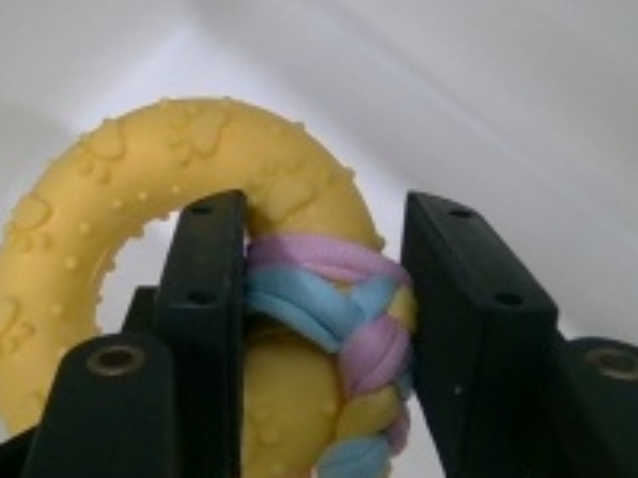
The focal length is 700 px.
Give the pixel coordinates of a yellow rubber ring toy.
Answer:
[120,187]

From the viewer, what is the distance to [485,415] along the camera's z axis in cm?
8.0

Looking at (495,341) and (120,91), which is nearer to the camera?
(495,341)

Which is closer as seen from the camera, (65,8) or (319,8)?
(65,8)

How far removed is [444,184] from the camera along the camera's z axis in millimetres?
254

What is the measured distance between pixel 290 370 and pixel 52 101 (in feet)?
0.666

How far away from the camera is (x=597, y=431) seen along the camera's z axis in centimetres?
6.4

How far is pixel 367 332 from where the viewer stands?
9.2 centimetres

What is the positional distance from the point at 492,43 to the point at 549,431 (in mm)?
182

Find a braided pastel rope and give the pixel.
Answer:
(344, 325)

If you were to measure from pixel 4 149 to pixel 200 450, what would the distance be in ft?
0.679

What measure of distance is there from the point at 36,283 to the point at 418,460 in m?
0.161

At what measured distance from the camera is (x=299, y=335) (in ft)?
0.311

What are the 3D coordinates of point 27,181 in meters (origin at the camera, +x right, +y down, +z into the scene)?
(-0.112, -0.022, 0.261)

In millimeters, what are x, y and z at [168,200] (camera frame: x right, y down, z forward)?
(-23, -6, 105)

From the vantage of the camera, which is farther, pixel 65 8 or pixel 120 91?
pixel 120 91

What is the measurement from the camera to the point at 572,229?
0.245 metres

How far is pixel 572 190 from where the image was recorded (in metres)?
0.247

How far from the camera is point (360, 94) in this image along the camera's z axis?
267mm
